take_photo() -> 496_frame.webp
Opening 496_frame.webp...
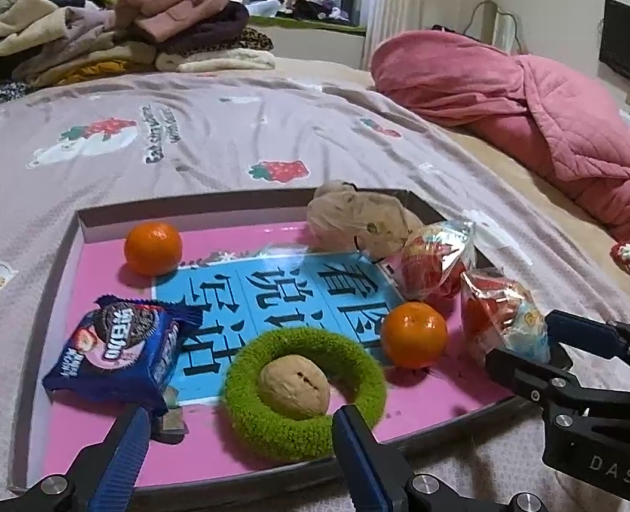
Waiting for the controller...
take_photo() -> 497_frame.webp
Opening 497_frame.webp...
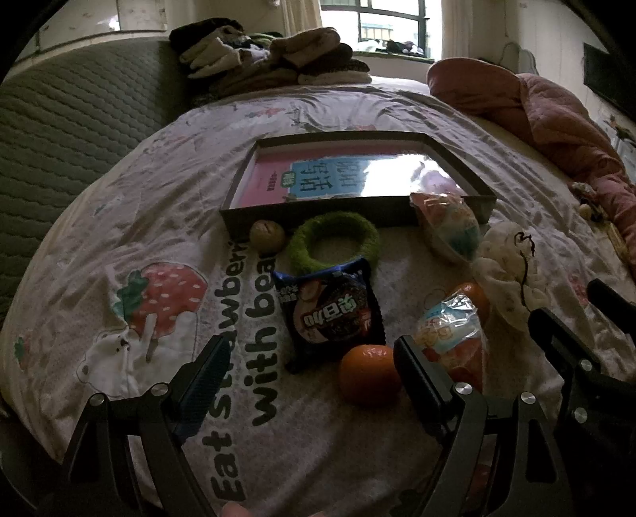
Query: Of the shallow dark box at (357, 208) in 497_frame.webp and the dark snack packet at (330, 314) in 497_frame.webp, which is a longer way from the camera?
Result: the shallow dark box
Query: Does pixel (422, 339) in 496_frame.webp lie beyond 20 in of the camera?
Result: no
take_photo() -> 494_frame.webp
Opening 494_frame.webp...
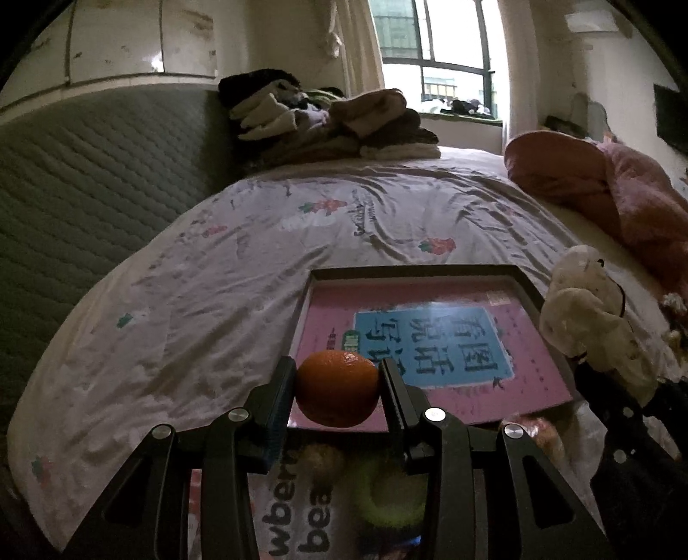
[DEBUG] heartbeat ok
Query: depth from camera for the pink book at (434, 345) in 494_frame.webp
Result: 10.4 in
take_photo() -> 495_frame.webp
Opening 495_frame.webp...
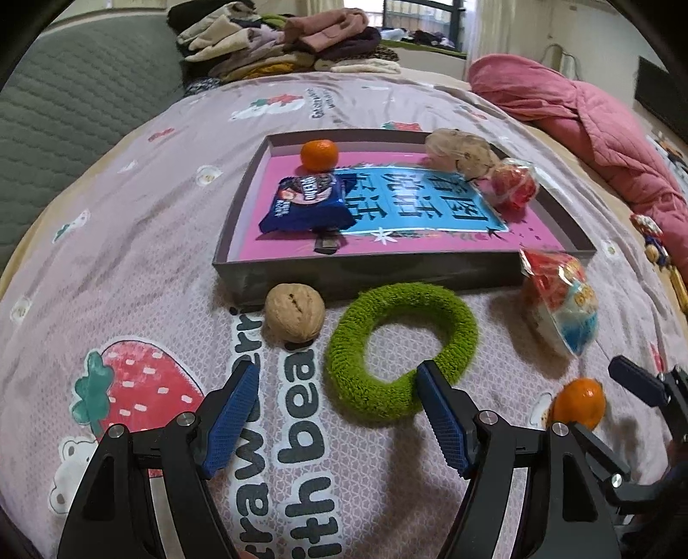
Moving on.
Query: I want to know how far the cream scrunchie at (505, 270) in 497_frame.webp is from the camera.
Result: 5.1 in
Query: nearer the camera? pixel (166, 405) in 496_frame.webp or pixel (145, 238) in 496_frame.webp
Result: pixel (166, 405) in 496_frame.webp
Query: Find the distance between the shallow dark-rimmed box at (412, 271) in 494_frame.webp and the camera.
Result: 13.5 in
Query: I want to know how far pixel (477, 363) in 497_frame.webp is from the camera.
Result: 3.7 in
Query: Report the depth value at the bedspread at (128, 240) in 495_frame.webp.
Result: 7.6 in
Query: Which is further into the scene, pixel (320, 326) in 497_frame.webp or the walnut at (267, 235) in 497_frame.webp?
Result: the walnut at (267, 235) in 497_frame.webp
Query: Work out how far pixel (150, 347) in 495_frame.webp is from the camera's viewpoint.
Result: 5.2 in
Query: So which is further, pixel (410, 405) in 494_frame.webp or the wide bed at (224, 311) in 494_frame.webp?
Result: the wide bed at (224, 311) in 494_frame.webp
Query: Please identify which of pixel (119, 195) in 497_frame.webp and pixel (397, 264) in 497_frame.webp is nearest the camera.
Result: pixel (397, 264) in 497_frame.webp
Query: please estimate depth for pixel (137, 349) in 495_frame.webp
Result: 5.1 in
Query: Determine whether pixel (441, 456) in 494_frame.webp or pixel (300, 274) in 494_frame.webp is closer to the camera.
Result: pixel (441, 456) in 494_frame.webp
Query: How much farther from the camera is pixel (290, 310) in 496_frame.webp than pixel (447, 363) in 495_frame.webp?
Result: 4.1 in
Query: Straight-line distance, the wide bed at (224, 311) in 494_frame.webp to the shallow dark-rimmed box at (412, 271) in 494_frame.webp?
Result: 10.1 in
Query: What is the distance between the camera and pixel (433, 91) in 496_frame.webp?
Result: 30.1 in
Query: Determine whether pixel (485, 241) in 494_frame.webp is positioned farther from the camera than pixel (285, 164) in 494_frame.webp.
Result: no
